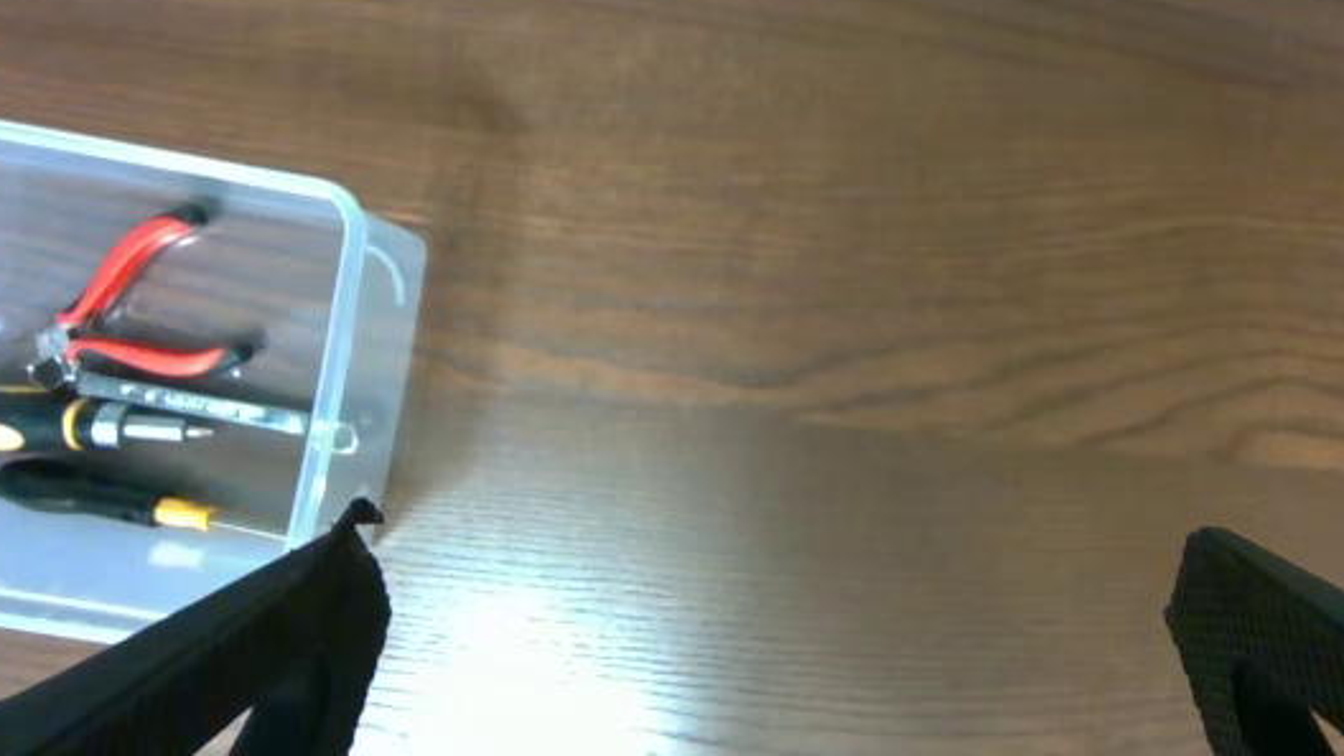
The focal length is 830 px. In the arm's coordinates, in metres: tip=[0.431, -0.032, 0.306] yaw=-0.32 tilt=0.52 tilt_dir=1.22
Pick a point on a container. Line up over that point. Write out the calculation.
Container: at (296, 276)
Where the gripper would land: (761, 420)
Error right in the picture ≈ -0.234 m
Error up in the picture ≈ 0.070 m
Picture right, in the arm's axes = (cos(yaw), sin(yaw)) = (cos(-0.32), sin(-0.32)) = (0.949, -0.315)
Picture up, in the arm's axes = (-sin(yaw), cos(yaw)) = (0.315, 0.949)
Move = error right × picture right + error up × picture up = -0.234 × (0.949, -0.315) + 0.070 × (0.315, 0.949) = (-0.200, 0.140) m
Target = tip + move = (0.431, -0.032) + (-0.200, 0.140) = (0.231, 0.108) m
Distance to move = √((-0.200)² + 0.140²) = 0.244 m
Already lined up (within 0.02 m)? 0.244 ≥ 0.02, so no
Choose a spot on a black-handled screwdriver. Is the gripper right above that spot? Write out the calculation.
Black-handled screwdriver: at (57, 487)
Where the gripper would land: (761, 420)
Error right in the picture ≈ -0.331 m
Error up in the picture ≈ -0.034 m
Picture right, in the arm's axes = (cos(yaw), sin(yaw)) = (cos(-0.32), sin(-0.32)) = (0.949, -0.315)
Picture up, in the arm's axes = (-sin(yaw), cos(yaw)) = (0.315, 0.949)
Move = error right × picture right + error up × picture up = -0.331 × (0.949, -0.315) + (-0.034) × (0.315, 0.949) = (-0.325, 0.072) m
Target = tip + move = (0.431, -0.032) + (-0.325, 0.072) = (0.106, 0.040) m
Distance to move = √((-0.325)² + 0.072²) = 0.333 m
Lined up (within 0.02 m)? 0.333 ≥ 0.02, so no
